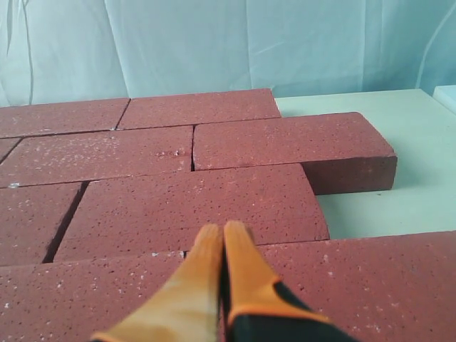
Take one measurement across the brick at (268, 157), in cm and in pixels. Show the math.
Real size: about 22.9 cm
Edge pixels: (195, 163), (391, 149)
Size in pixels = sqrt((391 - 195)^2 + (163 - 149)^2) = 196 px
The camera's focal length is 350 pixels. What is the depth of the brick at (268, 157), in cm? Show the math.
Depth = focal length * real size / size in pixels = 350 * 22.9 / 196 = 40.9 cm
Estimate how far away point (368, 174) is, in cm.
41.2
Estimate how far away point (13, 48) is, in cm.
67.7
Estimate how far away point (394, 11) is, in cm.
66.0
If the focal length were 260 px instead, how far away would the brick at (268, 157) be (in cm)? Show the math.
Depth = focal length * real size / size in pixels = 260 * 22.9 / 196 = 30.4 cm
